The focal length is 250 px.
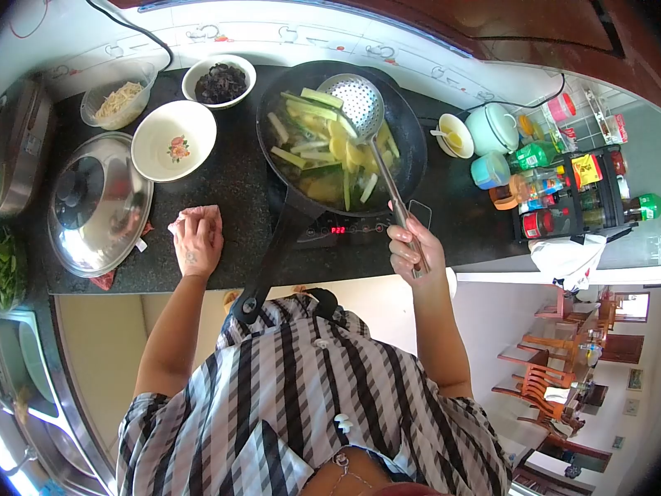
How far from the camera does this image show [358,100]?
45.8 centimetres

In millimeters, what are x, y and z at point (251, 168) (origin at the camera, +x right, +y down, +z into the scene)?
(-172, -174, 520)

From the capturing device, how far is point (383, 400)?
192mm

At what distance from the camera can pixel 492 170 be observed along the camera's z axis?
0.653 metres

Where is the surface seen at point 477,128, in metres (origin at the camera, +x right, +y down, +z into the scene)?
(0.506, -0.408, 0.694)

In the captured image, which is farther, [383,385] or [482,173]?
[482,173]

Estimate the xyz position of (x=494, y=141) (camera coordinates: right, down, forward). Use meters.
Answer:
(0.568, -0.368, 0.687)

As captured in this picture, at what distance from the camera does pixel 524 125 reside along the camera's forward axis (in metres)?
0.712

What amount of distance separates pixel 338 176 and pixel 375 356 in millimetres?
343

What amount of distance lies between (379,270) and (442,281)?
23.6cm

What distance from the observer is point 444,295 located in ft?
1.190

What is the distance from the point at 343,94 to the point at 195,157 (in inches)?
13.53

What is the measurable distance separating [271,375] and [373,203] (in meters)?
0.377

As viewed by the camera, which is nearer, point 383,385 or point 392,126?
point 383,385

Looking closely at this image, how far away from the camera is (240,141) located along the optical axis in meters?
0.510

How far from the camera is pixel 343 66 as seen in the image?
0.449 meters

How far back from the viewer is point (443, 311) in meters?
0.355

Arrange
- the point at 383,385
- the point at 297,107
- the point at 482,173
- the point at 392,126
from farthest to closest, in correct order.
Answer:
the point at 482,173 → the point at 392,126 → the point at 297,107 → the point at 383,385

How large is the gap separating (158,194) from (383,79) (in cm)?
55.9

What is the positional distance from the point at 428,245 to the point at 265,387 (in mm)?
290

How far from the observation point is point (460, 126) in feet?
2.272

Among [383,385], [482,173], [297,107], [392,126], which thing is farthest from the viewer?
[482,173]
